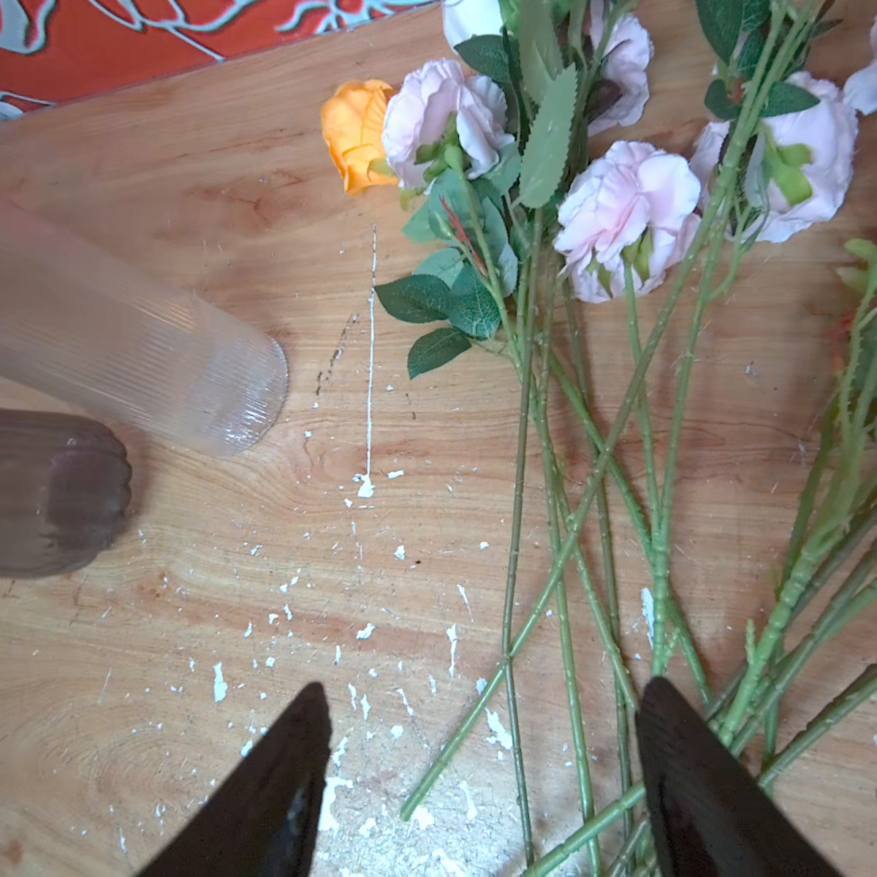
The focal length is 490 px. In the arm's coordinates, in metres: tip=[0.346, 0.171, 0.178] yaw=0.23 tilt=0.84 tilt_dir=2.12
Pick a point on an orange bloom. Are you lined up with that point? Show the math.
Orange bloom: pixel (354, 111)
Spot straight below the gripper: (590, 637)
Error right in the picture ≈ -0.119 m
Error up in the picture ≈ 0.295 m
Picture right, in the arm's axes = (cos(yaw), sin(yaw)) = (cos(0.23), sin(0.23)) = (0.974, 0.228)
Picture up, in the arm's axes = (-sin(yaw), cos(yaw)) = (-0.228, 0.974)
Move = error right × picture right + error up × picture up = -0.119 × (0.974, 0.228) + 0.295 × (-0.228, 0.974) = (-0.183, 0.260) m
New position = tip + move = (0.346, 0.171) + (-0.183, 0.260) = (0.163, 0.431) m
Distance to move = √((-0.183)² + 0.260²) = 0.318 m
Lined up (within 0.02 m)? 0.318 ≥ 0.02, so no
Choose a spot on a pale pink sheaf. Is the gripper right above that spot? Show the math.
Pale pink sheaf: pixel (438, 93)
Spot straight below the gripper: (590, 637)
Error right in the picture ≈ -0.052 m
Error up in the picture ≈ 0.262 m
Picture right, in the arm's axes = (cos(yaw), sin(yaw)) = (cos(0.23), sin(0.23)) = (0.974, 0.228)
Picture up, in the arm's axes = (-sin(yaw), cos(yaw)) = (-0.228, 0.974)
Move = error right × picture right + error up × picture up = -0.052 × (0.974, 0.228) + 0.262 × (-0.228, 0.974) = (-0.110, 0.243) m
New position = tip + move = (0.346, 0.171) + (-0.110, 0.243) = (0.236, 0.414) m
Distance to move = √((-0.110)² + 0.243²) = 0.267 m
Lined up (within 0.02 m)? 0.267 ≥ 0.02, so no
